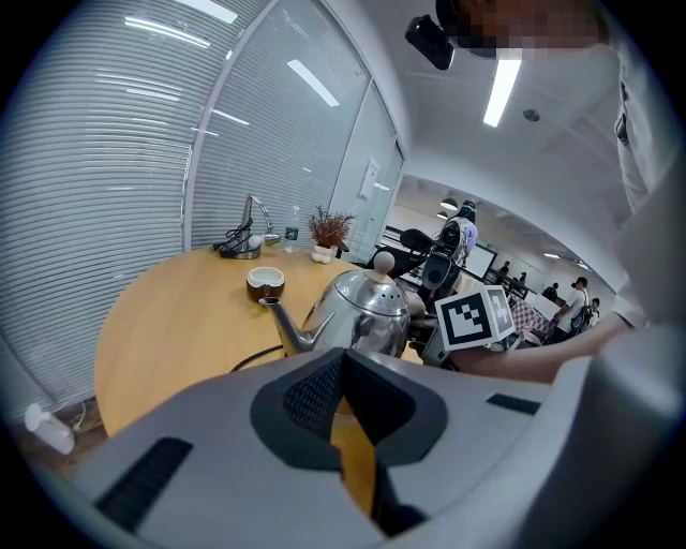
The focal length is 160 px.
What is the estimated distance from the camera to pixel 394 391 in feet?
0.210

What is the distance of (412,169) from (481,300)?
3537 millimetres

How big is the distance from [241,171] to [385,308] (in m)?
0.890

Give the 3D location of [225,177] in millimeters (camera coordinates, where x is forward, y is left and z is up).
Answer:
(582, 542, 437)

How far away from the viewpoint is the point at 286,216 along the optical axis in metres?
1.015

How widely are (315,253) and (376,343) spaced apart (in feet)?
2.119

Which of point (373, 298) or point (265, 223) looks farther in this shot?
point (265, 223)

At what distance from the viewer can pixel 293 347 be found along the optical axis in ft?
0.520

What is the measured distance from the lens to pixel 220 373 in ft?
0.638

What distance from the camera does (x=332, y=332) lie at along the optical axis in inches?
6.12

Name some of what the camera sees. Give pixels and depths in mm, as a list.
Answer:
- kettle [369, 312]: 153 mm

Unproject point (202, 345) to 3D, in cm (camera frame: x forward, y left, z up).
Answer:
(22.0, 25.4, -13.2)

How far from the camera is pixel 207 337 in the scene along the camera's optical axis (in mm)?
240

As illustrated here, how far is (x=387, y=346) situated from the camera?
0.153 m

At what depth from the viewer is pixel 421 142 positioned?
250.4 cm

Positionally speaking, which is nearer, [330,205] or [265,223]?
[265,223]

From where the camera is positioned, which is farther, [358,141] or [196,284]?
[358,141]

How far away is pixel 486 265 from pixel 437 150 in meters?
2.347
